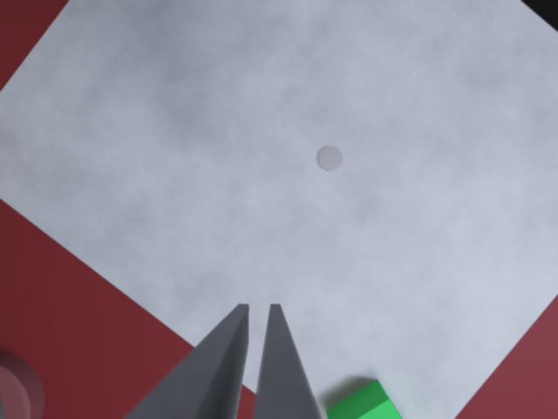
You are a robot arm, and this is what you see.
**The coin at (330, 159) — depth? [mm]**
315 mm

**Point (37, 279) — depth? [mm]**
321 mm

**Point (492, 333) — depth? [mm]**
326 mm

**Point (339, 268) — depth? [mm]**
322 mm

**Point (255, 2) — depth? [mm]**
310 mm

